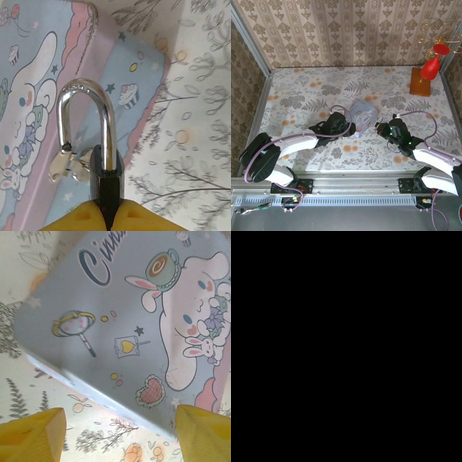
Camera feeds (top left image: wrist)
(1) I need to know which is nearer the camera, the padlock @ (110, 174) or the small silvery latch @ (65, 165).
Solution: The padlock
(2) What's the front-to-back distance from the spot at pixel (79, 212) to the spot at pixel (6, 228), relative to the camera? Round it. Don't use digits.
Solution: Seven centimetres
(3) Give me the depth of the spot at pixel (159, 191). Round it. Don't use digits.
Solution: Seventeen centimetres
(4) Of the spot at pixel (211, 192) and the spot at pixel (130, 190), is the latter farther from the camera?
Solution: Yes
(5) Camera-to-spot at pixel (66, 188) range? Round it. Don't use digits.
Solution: Fifteen centimetres
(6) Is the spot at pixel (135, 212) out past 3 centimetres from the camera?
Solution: Yes
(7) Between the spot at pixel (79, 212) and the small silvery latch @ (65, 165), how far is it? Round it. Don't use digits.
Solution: Six centimetres
